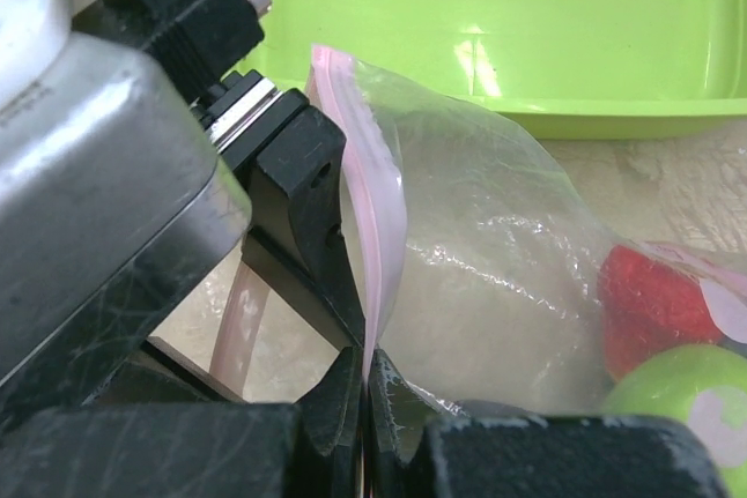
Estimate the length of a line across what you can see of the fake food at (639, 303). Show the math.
Physical size ≈ 4.5 cm
Edge pixels: (603, 317), (696, 283)
Size in the image = √((696 - 603)² + (317 - 283)²) = 99 px
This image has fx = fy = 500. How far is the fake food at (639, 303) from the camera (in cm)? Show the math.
Distance from the camera = focal length × physical size / size in the image = 500 × 4.5 / 99 = 22.7 cm
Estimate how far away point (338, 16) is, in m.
0.350
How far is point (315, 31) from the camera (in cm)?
34.9
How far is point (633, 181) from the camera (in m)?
0.305
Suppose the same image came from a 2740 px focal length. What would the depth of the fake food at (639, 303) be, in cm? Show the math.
Distance from the camera = focal length × physical size / size in the image = 2740 × 4.5 / 99 = 124.5 cm
